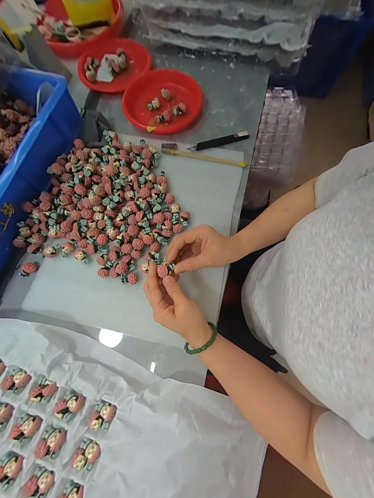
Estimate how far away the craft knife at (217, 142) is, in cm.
39.9
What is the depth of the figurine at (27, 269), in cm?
33.6
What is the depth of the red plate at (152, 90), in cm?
41.7
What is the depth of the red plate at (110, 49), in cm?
45.7
